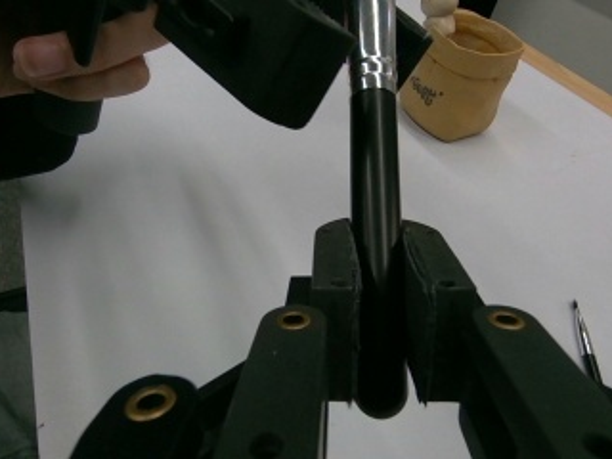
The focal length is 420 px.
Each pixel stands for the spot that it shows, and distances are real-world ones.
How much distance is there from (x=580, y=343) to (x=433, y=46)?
0.749 ft

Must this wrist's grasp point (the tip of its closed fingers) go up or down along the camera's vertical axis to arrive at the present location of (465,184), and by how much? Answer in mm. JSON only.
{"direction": "up", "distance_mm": 40}

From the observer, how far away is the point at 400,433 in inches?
7.22

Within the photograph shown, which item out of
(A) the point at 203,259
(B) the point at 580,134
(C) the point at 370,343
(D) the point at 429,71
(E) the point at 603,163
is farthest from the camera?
(B) the point at 580,134

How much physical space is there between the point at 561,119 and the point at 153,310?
39.2cm

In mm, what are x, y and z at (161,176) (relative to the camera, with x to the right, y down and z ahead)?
(-96, -35, 288)

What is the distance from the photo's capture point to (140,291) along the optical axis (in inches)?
8.89

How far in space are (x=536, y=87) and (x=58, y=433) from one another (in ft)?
1.602

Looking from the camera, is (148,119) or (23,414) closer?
(23,414)

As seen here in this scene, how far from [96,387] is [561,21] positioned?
1.593 metres

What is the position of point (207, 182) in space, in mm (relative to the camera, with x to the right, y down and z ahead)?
(-66, -32, 286)

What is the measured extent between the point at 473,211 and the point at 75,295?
9.83 inches

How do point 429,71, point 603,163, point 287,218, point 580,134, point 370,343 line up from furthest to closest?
point 580,134, point 603,163, point 429,71, point 287,218, point 370,343

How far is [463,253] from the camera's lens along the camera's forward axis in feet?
0.849

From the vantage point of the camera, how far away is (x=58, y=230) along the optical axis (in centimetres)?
25.1

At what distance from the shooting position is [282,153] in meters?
0.313

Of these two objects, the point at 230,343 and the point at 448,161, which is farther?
the point at 448,161

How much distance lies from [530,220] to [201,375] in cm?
23.7

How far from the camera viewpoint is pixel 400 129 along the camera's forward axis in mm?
349

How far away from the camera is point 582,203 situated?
301 millimetres

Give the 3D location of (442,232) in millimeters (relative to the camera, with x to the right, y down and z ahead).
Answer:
(91, 2, 270)

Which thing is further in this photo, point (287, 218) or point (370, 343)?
point (287, 218)

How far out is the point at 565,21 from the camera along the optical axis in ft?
4.126

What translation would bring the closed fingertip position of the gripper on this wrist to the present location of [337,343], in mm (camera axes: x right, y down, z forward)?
(-12, 13, -42)

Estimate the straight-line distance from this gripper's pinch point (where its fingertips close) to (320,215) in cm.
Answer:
16.3

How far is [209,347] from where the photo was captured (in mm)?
207

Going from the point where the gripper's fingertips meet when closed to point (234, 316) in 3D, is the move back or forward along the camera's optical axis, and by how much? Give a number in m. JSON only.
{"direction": "forward", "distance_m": 0.107}
